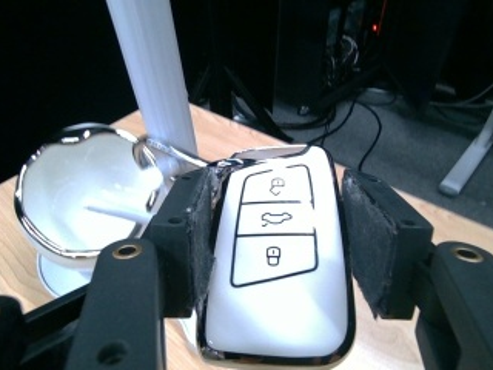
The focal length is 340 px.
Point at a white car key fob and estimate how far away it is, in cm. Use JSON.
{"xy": [278, 310], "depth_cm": 8.5}
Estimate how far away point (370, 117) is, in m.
1.613
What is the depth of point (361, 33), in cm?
162.4
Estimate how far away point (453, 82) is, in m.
1.698
